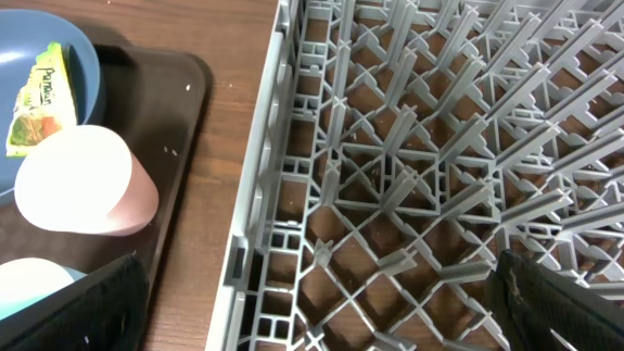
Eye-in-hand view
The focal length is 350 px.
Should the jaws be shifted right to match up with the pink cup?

nope

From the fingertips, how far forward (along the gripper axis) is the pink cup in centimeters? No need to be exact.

approximately 13cm

